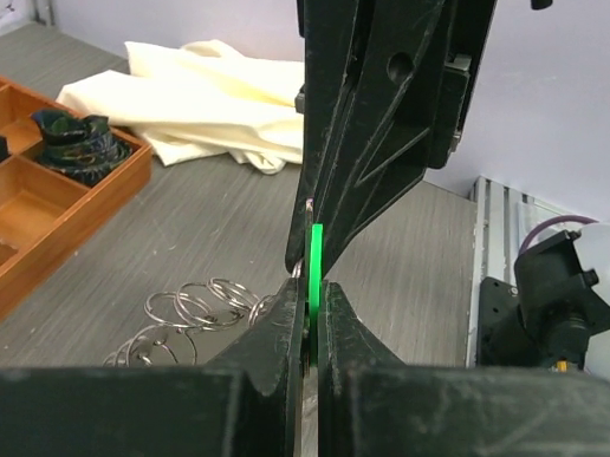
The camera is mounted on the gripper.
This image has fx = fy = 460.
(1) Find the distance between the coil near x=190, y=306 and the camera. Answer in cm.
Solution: Roughly 43.3 centimeters from the viewpoint.
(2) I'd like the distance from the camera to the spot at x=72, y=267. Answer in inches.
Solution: Approximately 17.0 inches.
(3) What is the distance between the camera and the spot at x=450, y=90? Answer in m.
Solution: I'd say 0.179 meters.
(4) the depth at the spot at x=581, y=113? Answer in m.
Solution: 0.604 meters, roughly.
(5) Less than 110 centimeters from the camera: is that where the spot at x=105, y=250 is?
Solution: Yes.
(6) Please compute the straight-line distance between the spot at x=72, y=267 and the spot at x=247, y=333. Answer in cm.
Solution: approx 39.0 centimeters
